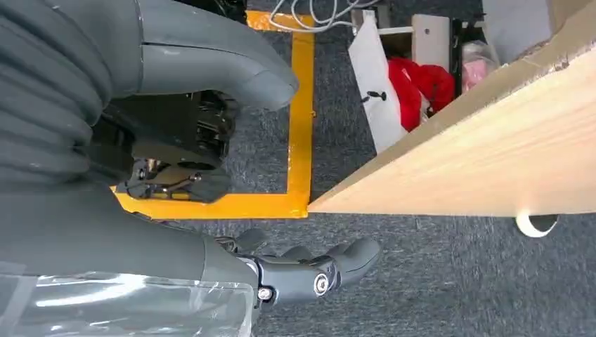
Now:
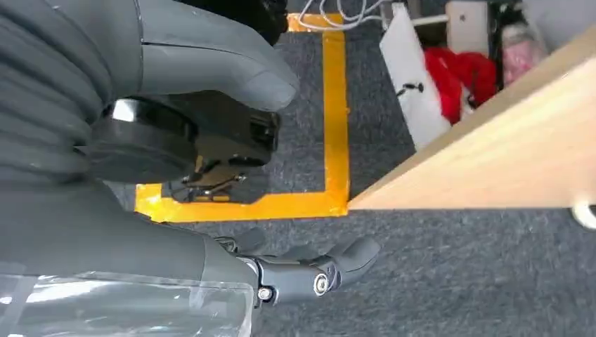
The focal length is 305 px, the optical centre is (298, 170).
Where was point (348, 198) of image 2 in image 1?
[309, 200]
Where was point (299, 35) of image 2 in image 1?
[268, 34]
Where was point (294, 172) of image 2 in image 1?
[257, 172]
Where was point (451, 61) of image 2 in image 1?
[413, 72]
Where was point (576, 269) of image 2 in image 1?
[516, 274]
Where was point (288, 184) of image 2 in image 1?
[250, 185]
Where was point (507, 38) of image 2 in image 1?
[467, 55]
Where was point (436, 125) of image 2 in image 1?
[397, 134]
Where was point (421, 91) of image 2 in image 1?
[384, 100]
